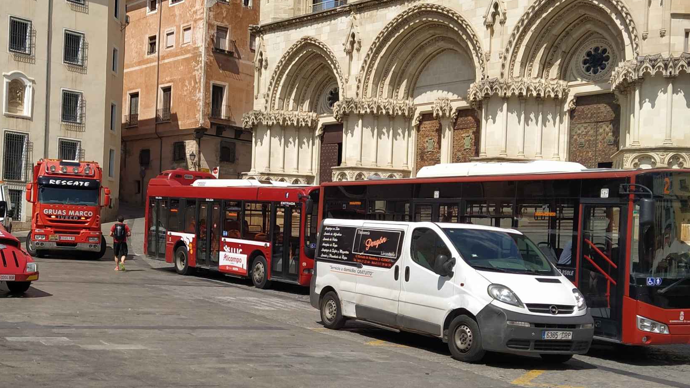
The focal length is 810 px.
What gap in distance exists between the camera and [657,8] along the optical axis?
22.3 m

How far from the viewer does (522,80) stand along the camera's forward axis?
2591 centimetres

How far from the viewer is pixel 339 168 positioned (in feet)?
105

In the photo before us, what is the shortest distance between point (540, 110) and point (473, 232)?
52.9ft

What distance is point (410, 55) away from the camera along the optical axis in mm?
30986

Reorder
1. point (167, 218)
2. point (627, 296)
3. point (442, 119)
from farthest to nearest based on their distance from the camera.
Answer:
point (442, 119)
point (167, 218)
point (627, 296)

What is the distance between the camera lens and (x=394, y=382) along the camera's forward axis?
8.60 meters

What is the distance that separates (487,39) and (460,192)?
14042 millimetres

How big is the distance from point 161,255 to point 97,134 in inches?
663

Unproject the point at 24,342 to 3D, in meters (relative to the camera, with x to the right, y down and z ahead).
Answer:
(-3.82, 1.77, 9.62)

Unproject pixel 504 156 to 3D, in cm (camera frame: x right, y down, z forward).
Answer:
(516, -122, 2600)

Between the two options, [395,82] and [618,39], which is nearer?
[618,39]

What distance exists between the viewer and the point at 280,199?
1981cm

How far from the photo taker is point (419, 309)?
11.1 metres

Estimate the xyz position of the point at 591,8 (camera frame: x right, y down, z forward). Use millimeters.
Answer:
(7516, -5669, 24626)

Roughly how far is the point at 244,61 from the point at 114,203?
37.4 feet

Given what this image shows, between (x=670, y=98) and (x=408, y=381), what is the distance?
1616 cm

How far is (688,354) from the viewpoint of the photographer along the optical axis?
12654mm

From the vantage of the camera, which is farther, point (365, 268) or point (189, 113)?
point (189, 113)

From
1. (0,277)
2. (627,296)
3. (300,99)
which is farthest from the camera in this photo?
(300,99)

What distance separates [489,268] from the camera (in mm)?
10444

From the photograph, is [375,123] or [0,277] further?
[375,123]

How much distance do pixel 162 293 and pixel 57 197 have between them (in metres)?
9.92
